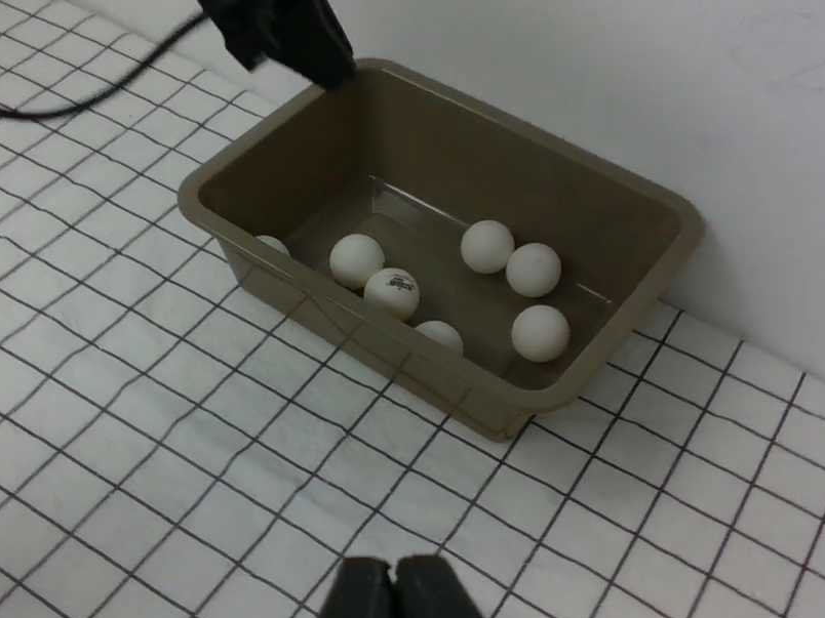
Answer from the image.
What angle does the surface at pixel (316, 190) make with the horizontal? 78°
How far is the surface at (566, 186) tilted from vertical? 3°
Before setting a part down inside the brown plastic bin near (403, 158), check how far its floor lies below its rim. 0.10 metres
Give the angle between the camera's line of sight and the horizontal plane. 45°
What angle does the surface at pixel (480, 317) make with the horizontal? 2°
